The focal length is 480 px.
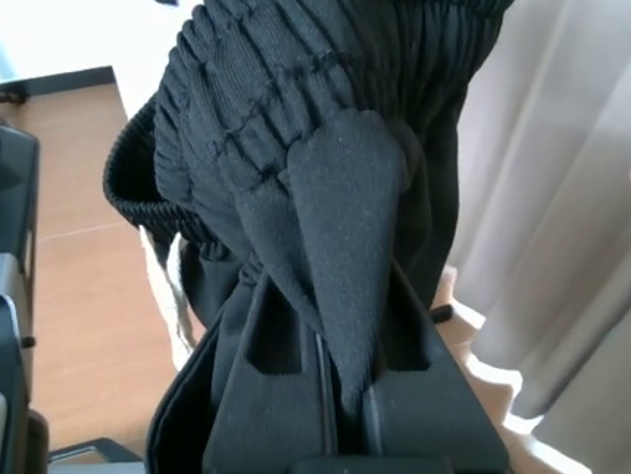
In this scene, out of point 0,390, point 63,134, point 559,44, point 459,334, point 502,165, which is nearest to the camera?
point 0,390

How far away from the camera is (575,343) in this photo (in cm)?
95.5

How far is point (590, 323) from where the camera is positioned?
90.6 cm

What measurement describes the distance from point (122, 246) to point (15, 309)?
47.23 inches

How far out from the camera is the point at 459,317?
4.724ft

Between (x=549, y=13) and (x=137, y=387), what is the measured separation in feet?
4.051

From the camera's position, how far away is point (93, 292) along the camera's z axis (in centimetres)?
140.4

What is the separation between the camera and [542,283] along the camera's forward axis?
41.32 inches

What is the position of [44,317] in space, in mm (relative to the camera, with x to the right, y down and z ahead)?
(-790, 234, 1326)

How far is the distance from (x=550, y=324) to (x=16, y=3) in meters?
2.375

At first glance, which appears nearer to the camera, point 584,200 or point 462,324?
point 584,200

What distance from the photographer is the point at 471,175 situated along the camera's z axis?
1.243m

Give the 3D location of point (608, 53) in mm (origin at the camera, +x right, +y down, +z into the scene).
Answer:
(462, -290, 770)

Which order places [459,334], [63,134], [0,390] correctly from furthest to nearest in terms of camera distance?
[63,134]
[459,334]
[0,390]

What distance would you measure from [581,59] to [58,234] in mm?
1543

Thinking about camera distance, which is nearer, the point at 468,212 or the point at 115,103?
the point at 468,212

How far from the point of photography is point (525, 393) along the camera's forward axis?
1.167 metres

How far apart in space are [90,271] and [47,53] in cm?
131.7

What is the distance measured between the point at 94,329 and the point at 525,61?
126.1 centimetres

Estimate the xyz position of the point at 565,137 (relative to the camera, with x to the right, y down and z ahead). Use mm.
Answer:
(463, -184, 901)

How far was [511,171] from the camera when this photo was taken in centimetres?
107.6

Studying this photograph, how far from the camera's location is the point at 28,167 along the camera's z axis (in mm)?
534

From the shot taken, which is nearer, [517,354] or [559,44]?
[559,44]
